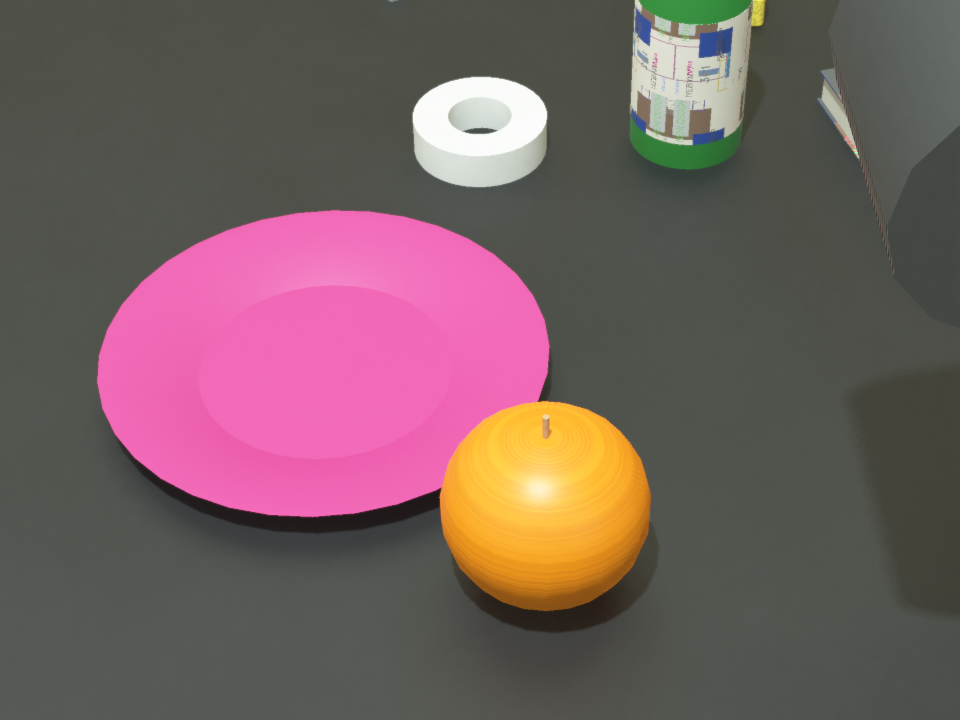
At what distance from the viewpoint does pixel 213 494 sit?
0.79 meters

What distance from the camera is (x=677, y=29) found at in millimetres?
918

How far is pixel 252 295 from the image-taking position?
2.946 ft

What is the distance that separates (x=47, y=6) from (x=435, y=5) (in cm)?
21.6

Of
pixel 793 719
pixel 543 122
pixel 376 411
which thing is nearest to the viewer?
pixel 793 719

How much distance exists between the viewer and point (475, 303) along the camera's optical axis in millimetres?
883

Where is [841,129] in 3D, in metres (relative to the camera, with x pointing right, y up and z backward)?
(0.183, 0.117, -0.992)

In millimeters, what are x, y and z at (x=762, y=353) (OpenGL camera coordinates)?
(126, 3, -872)

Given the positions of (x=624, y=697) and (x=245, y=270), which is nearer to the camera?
(x=624, y=697)

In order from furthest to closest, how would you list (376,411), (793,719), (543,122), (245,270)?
(543,122) > (245,270) > (376,411) > (793,719)

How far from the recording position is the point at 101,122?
100.9 centimetres

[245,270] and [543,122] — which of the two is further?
[543,122]

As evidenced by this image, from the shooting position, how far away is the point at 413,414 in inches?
33.11

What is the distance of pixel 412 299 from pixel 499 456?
18.4 centimetres

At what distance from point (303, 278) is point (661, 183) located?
18.7 centimetres

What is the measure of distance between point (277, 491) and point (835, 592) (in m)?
0.23

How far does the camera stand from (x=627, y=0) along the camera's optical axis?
1085 millimetres

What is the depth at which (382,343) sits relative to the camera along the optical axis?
2.870ft

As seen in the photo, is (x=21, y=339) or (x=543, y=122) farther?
(x=543, y=122)

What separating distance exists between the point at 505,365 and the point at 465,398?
25 mm

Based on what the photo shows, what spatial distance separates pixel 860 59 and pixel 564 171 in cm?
37.6

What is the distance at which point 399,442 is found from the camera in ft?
2.71

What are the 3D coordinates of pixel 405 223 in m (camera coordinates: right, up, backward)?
(-0.035, 0.064, -0.921)
